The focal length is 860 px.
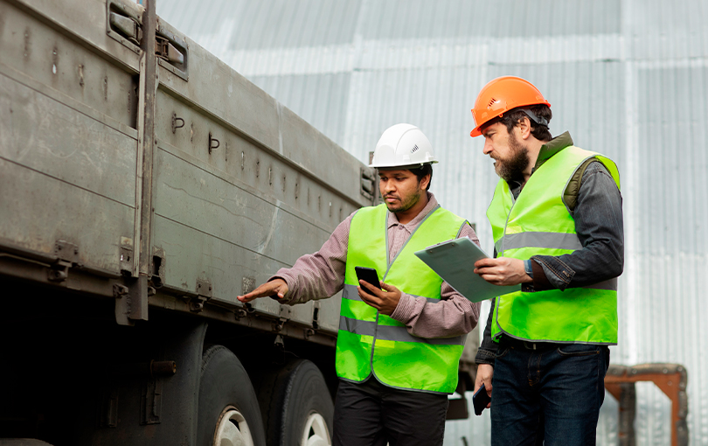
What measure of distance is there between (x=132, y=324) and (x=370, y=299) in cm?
109

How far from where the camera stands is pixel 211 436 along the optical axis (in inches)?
186

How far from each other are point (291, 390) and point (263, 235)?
1.18 metres

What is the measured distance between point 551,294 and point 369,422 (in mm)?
1066

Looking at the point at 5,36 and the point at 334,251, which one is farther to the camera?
the point at 334,251

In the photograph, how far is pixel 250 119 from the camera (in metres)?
5.19

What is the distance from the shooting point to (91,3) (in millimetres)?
3766

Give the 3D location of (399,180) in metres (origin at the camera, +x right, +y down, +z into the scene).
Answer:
(0.22, -0.20, 4.08)

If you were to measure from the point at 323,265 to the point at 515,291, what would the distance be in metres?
1.07

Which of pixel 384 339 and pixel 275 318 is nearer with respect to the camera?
pixel 384 339

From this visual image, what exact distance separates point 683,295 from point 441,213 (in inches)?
390

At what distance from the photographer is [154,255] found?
13.3ft

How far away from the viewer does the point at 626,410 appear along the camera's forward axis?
40.1 ft

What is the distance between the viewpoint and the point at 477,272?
320 cm

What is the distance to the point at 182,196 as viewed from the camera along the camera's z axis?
4.36 metres

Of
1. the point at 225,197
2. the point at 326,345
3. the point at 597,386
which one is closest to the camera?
the point at 597,386

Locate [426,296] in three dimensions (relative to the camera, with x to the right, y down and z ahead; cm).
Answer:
(32, 33, 389)

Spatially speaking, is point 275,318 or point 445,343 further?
point 275,318

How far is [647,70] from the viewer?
14641 millimetres

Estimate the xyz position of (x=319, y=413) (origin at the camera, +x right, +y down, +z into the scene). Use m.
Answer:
(-0.25, 1.38, 6.29)

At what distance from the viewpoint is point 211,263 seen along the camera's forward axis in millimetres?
4625

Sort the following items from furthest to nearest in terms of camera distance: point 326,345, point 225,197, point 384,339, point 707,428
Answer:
1. point 707,428
2. point 326,345
3. point 225,197
4. point 384,339

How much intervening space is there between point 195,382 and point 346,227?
1.22 metres
